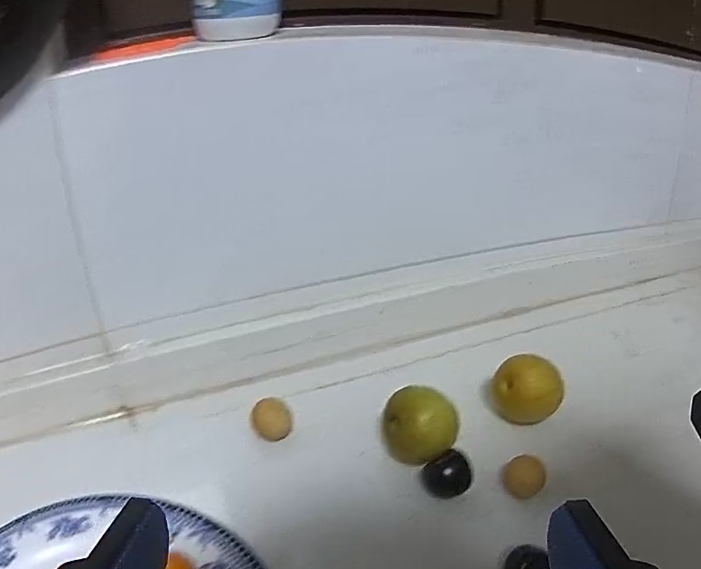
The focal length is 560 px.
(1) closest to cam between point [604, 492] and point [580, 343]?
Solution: point [604, 492]
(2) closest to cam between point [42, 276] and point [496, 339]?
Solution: point [42, 276]
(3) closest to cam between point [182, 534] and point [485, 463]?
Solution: point [182, 534]
